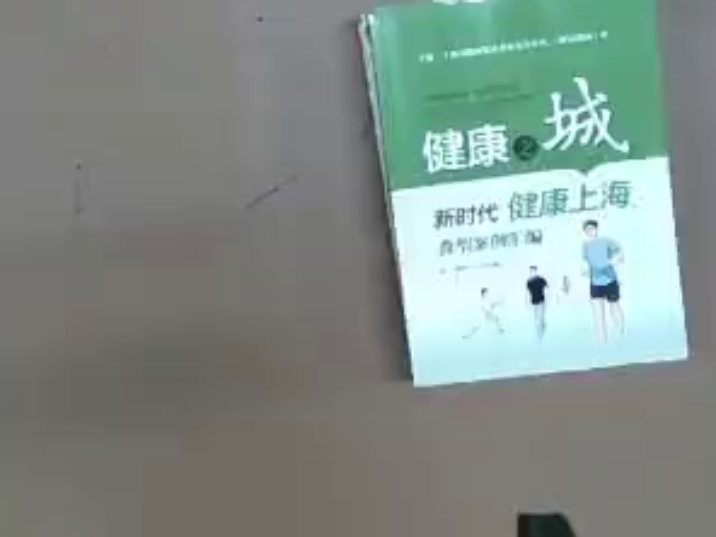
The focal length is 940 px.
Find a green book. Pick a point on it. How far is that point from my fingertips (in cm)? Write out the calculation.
Where the fingertips would meet: at (249, 521), depth ≈ 15.6 cm
Green book: at (521, 126), depth ≈ 57.6 cm
Ahead = object depth − fingertip depth = 57.6 − 15.6 = 42.0 cm
Right of the fingertips ≈ 14.4 cm
Down from the fingertips ≈ -9.5 cm
Total distance = √(ahead² + right² + down²) = √(42.0² + 14.4² + (-9.5)²) = 45.4 cm
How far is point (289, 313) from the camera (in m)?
0.633
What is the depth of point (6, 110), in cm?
62.6
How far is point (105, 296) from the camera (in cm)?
63.6
